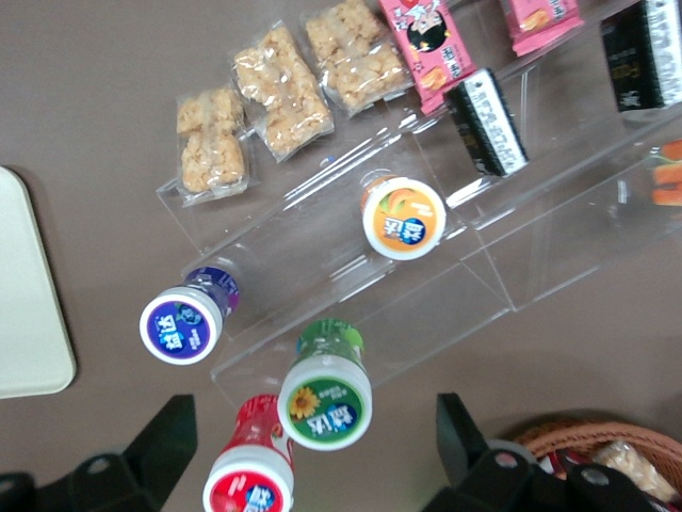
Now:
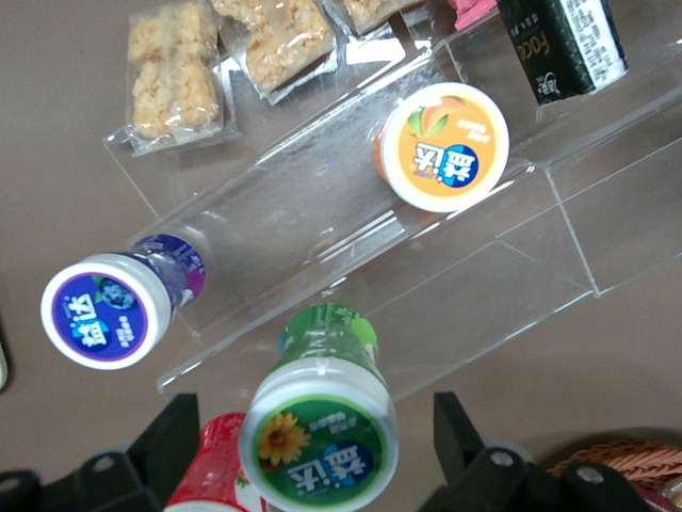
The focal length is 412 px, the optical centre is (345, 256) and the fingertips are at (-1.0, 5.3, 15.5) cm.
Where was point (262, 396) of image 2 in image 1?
[290, 378]
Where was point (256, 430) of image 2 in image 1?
[288, 397]
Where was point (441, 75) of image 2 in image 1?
[408, 152]
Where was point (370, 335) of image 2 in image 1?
[357, 340]
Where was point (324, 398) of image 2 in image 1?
[328, 378]
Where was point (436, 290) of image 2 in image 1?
[403, 307]
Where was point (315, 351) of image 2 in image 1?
[322, 351]
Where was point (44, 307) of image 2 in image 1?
[142, 323]
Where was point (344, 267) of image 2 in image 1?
[341, 292]
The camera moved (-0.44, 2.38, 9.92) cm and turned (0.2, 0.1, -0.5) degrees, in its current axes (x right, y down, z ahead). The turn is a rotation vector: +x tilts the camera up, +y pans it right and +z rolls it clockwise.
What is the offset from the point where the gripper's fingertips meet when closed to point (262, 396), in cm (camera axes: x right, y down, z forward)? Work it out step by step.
Match in image 1: (290, 378)
Lens distortion: small
Corrected for the turn = (290, 378) rotated by (-0.2, -0.1, 0.5) degrees = (288, 379)
Parallax in x = 288 - 262 = 26 px
Pixels from centre = 288 - 345 = -57 px
Depth = (focal length * move right - pixels from centre * move ahead) / parallax = (412 * (-0.44) - (-57) * 9.92) / 26 = (-181.28 - (-565.44)) / 26 = 384.16 / 26 = 14.8 cm
Right of the camera = (x - centre x) * depth / focal length = (262 - 345) * 14.8 / 412 = -3.0 cm
Down from the camera = (y - centre y) * depth / focal length = (396 - 256) * 14.8 / 412 = 5.0 cm
From the fingertips = (right, down, depth) - fingertips = (-3.0, 5.0, 14.8) - (-1.0, 5.3, 15.5) = (-2.0, -0.3, -0.7) cm
Between the fingers? maybe
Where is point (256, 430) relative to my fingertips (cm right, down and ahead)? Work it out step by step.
Match in image 1: (288, 397)
Lens distortion: small
Corrected for the turn = (288, 397) rotated by (-0.2, -0.1, 0.5) degrees = (286, 398)
Parallax in y = 398 - 430 = -32 px
Pixels from centre = 398 - 256 = 142 px
Depth = (focal length * move down - pixels from centre * move ahead) / parallax = (412 * 2.38 - 142 * 9.92) / (-32) = (980.56 - 1408.64) / (-32) = -428.08 / (-32) = 13.4 cm
Right of the camera = (x - centre x) * depth / focal length = (256 - 345) * 13.4 / 412 = -2.9 cm
Down from the camera = (y - centre y) * depth / focal length = (430 - 256) * 13.4 / 412 = 5.7 cm
From the fingertips = (right, down, depth) - fingertips = (-2.9, 5.7, 13.4) - (-1.0, 5.3, 15.5) = (-1.9, 0.4, -2.1) cm
Between the fingers? yes
